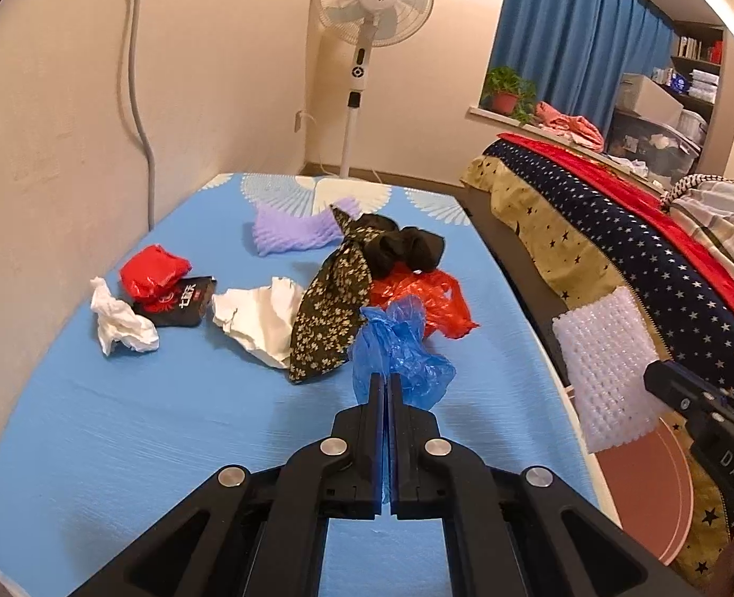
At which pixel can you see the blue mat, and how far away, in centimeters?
[121,432], 16.7 centimeters

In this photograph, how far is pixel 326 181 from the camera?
553 millimetres

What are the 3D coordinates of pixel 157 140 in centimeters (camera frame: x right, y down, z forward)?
(-27.6, -20.4, 32.4)

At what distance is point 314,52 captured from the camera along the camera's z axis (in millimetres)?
1081

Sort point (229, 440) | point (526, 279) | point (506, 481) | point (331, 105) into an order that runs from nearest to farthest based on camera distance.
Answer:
point (506, 481), point (229, 440), point (526, 279), point (331, 105)

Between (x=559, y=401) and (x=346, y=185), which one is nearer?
(x=559, y=401)

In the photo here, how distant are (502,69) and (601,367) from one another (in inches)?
74.55

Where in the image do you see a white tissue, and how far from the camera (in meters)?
(119, 321), 0.210 meters

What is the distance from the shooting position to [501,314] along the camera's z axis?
1.035ft

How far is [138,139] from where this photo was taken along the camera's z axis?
284mm

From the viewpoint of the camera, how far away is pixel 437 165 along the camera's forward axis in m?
1.514

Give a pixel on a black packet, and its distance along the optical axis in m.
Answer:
(182, 305), 0.270 m

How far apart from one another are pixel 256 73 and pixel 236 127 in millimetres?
159

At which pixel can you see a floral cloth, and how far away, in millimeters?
(333,310), 246 millimeters

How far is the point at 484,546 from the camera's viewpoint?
0.044 meters

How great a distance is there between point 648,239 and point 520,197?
43.4 cm

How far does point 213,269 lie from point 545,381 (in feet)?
1.138

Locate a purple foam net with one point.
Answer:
(291, 228)

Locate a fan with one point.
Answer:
[368, 19]

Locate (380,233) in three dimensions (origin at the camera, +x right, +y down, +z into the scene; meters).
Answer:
(0.010, -0.051, 0.253)

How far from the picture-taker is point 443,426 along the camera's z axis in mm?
219

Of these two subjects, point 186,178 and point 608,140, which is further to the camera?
point 608,140

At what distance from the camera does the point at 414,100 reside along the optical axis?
4.300ft
